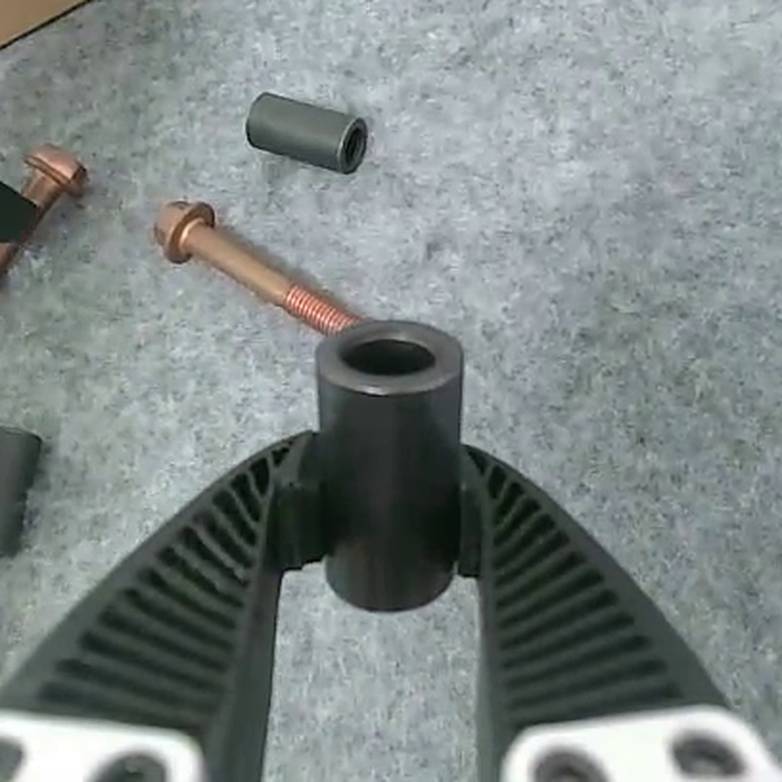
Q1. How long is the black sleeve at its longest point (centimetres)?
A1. 4.2 centimeters

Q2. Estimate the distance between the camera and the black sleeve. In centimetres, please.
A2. 11.2 centimeters

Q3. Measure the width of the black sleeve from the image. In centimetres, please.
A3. 2.0 centimeters

